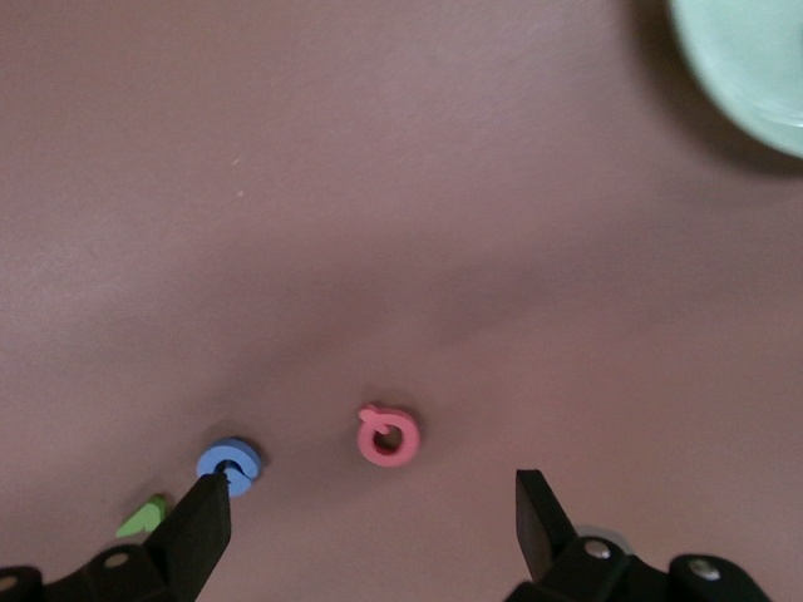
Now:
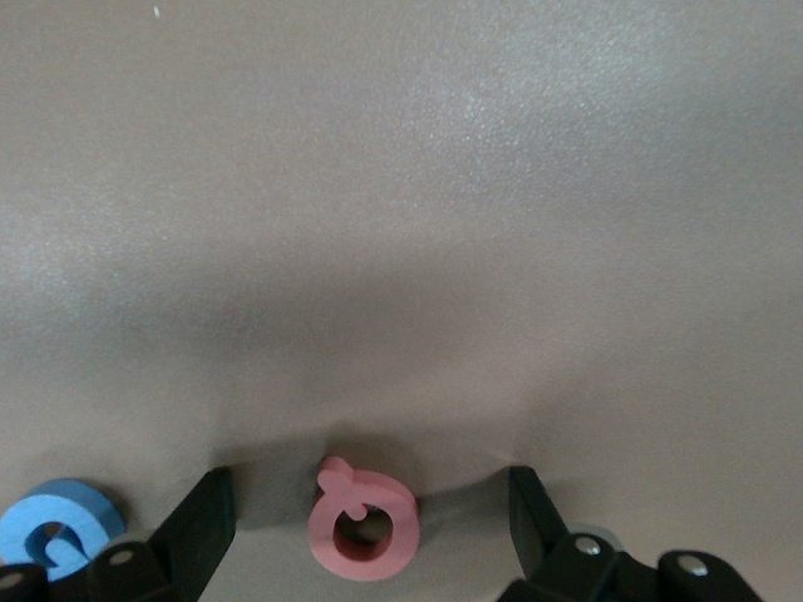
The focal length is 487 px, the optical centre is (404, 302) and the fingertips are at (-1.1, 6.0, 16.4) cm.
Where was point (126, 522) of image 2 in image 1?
[260, 457]
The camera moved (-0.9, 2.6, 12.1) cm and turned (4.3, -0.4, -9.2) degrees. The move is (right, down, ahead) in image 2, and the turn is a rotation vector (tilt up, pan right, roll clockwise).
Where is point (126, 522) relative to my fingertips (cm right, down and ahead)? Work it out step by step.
Same point in image 1: (260, 457)
Lens distortion: small
Without the rotation = (260, 457) rotated by (-4.3, 0.4, 9.2) degrees = (234, 472)
Shift in x = 234 - 126 = 108 px
Pixels from centre = 234 - 404 = -170 px
Depth = (focal length · move right - pixels from centre · move ahead) / shift = (487 · (-0.9) - (-170) · 12.1) / 108 = (-438.3 - (-2057)) / 108 = 1618.7 / 108 = 15.0 cm
Right of the camera ≈ -8.7 cm
Down from the camera ≈ 6.9 cm
From the fingertips = (right, down, depth) - fingertips = (-8.7, 6.9, 15.0) - (-1.1, 6.0, 16.4) = (-7.6, 0.9, -1.4) cm
Between the fingers? no
